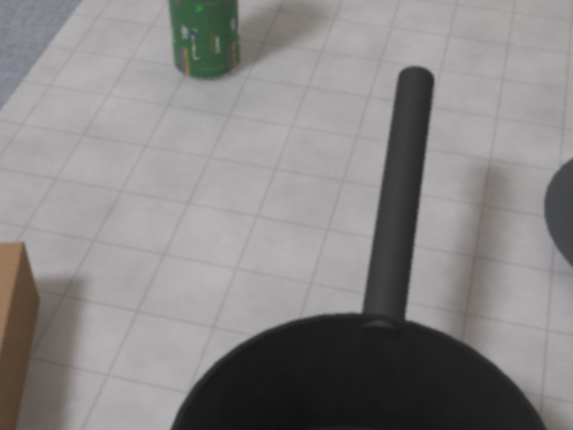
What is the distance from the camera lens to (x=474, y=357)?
453mm

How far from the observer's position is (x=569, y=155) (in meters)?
0.695

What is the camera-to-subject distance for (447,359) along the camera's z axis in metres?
0.467

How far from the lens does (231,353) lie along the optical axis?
17.82 inches

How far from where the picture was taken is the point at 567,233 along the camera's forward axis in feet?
2.046

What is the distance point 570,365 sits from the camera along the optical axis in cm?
56.5

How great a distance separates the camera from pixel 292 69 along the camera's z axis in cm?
76.7

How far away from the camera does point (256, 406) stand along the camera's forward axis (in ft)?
1.617

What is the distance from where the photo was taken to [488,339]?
22.77 inches
